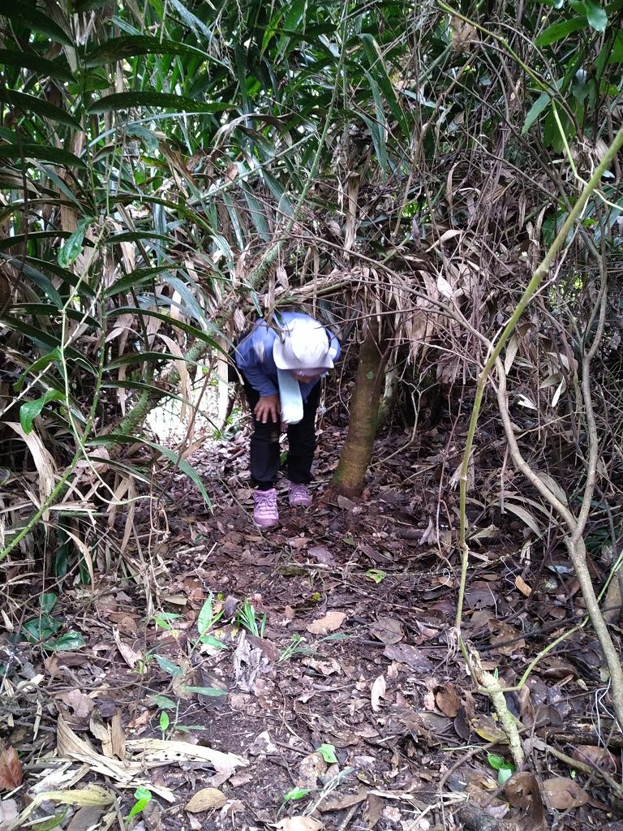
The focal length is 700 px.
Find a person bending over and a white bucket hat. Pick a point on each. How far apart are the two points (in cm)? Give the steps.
Person bending over: at (285, 402), depth ≈ 316.1 cm
White bucket hat: at (302, 346), depth ≈ 298.9 cm
Difference across the image ≈ 24.4 cm
Depth difference = 316.1 − 298.9 = 17.2 cm
Straight-line distance = √(difference across the image² + depth difference²) = √(24.4² + 17.2²) = 29.9 cm
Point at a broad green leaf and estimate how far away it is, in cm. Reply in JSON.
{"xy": [156, 102], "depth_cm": 189.0}
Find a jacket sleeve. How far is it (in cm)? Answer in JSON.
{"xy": [257, 359], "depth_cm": 315.5}
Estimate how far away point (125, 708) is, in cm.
209.4
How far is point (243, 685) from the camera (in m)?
2.210
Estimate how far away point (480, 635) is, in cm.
239.1
